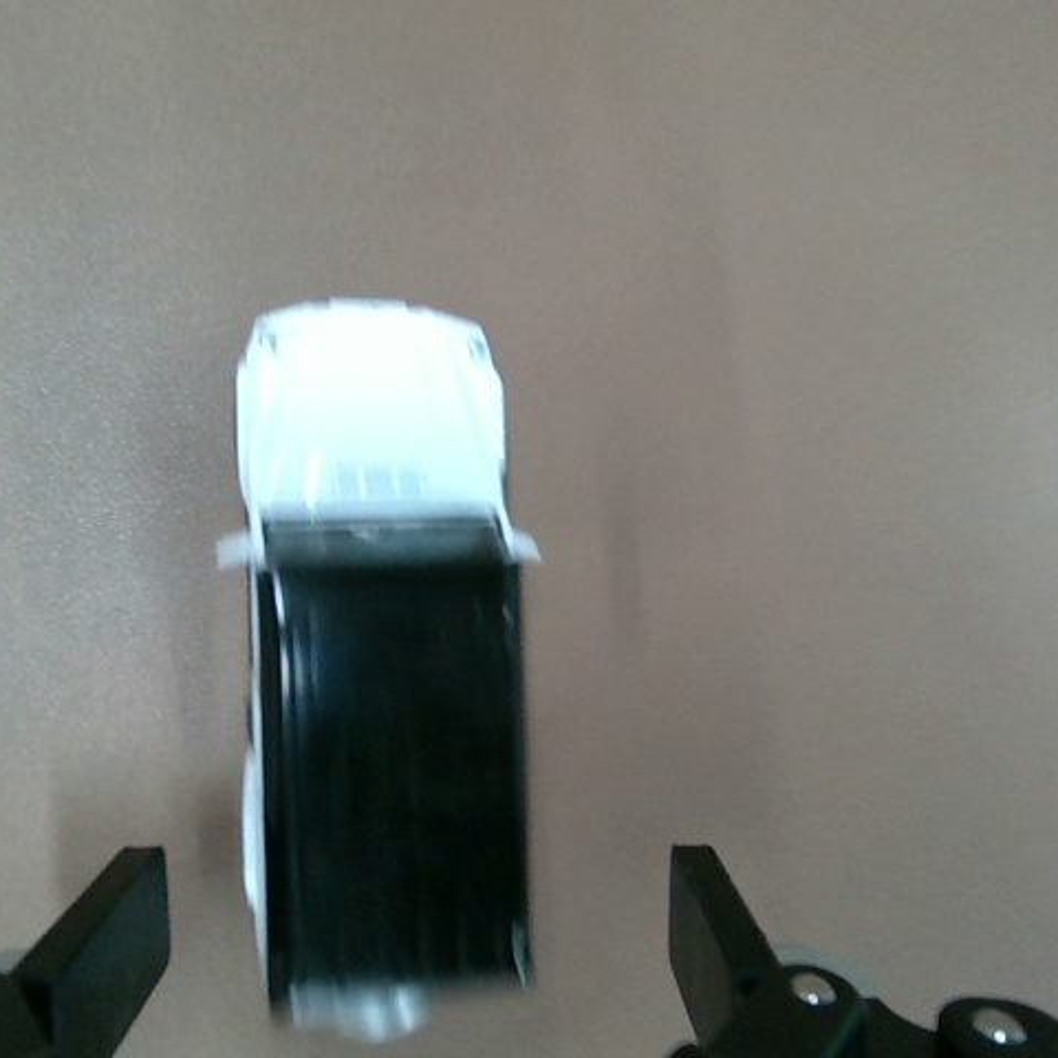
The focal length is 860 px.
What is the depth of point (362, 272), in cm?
17.7
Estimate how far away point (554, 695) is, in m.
0.18
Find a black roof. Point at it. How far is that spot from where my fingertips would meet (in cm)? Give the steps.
Where the fingertips would meet: pixel (420, 861), depth ≈ 16.4 cm
Black roof: pixel (389, 752), depth ≈ 12.4 cm
Forward = object depth − fingertip depth = 12.4 − 16.4 = -4.0 cm
Right of the fingertips ≈ -0.2 cm
Down from the fingertips ≈ -3.1 cm
Distance = √(forward² + right² + down²) = √((-4.0)² + (-0.2)² + (-3.1)²) = 5.1 cm
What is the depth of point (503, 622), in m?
0.13
